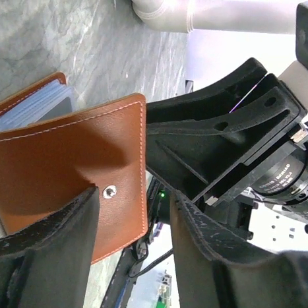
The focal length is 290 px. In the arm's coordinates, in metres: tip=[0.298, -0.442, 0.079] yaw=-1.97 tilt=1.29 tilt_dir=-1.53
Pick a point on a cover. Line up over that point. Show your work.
Cover: at (58, 159)
Going straight down, the gripper lands at: (32, 174)
Gap right in the image ≈ -0.018 m, ignoring height (the point only appears right of the landing spot because of the viewpoint)
Gap up in the image ≈ 0.024 m
Image right, in the arm's axes = (cos(yaw), sin(yaw)) = (cos(-1.97), sin(-1.97)) = (-0.389, -0.921)
Image up, in the arm's axes = (-sin(yaw), cos(yaw)) = (0.921, -0.389)
Move = gap right × image right + gap up × image up = -0.018 × (-0.389, -0.921) + 0.024 × (0.921, -0.389) = (0.029, 0.007) m
New position = tip + move = (0.298, -0.442) + (0.029, 0.007) = (0.327, -0.435) m
Length of the move = √(0.029² + 0.007²) = 0.030 m
Lined up already (within 0.02 m)? 0.030 ≥ 0.02, so no
